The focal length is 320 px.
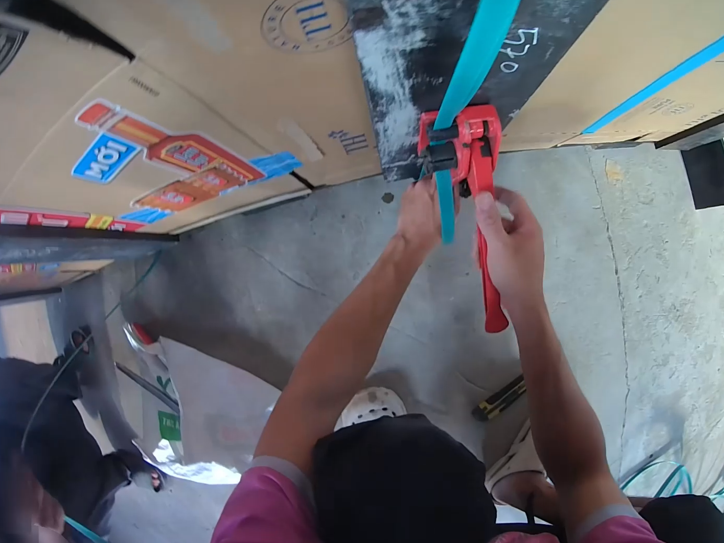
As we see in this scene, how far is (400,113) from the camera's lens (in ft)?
0.833

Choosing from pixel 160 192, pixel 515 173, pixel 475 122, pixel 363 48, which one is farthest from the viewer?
pixel 515 173

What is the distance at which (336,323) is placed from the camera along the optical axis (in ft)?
1.180

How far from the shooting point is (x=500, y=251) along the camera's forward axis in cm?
29.4

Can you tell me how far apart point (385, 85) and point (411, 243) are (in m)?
0.234

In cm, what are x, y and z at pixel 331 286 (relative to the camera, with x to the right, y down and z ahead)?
(-5.5, 2.7, 56.7)

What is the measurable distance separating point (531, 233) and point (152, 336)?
74.7cm

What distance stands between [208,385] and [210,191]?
350mm

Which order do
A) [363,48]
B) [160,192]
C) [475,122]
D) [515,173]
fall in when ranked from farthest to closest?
[515,173] > [160,192] > [475,122] > [363,48]

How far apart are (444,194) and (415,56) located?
0.182 metres

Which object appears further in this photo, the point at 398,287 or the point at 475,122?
the point at 398,287

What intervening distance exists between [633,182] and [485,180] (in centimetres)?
51.6

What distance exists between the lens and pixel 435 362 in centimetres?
54.5

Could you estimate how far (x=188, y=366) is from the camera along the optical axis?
0.525 metres

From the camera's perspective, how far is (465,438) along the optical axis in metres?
0.537

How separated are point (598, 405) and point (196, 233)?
36.76 inches

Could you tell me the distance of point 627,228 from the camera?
494 mm

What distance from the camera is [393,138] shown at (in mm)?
313

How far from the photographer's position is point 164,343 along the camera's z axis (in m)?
0.566

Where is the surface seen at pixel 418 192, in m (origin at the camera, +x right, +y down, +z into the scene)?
(0.071, -0.100, 0.394)

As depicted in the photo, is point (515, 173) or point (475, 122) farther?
point (515, 173)

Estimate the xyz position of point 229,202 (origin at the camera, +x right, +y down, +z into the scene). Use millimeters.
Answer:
(-224, -115, 498)
